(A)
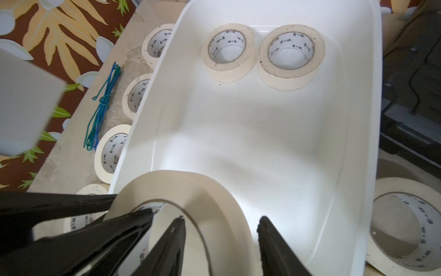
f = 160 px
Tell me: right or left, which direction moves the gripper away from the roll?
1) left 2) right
1
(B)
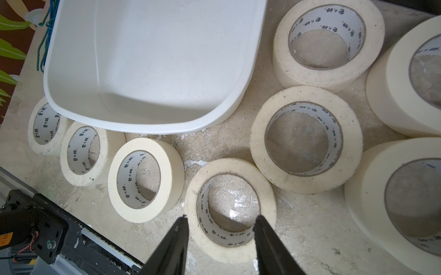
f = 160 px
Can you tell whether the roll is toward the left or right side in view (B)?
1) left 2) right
2
